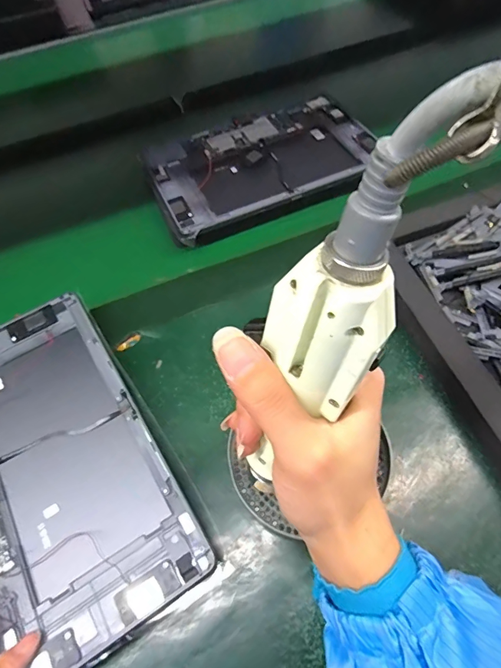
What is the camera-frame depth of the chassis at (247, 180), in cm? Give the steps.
Edges: (158, 205), (369, 130)
Physical size across the view ~ 25.9 cm
Size in the image = sqrt((369 - 158)**2 + (205 - 130)**2) = 224 px
Focal length ~ 410 px
Distance = focal length * physical size / size in the image = 410 * 25.9 / 224 = 47.4 cm
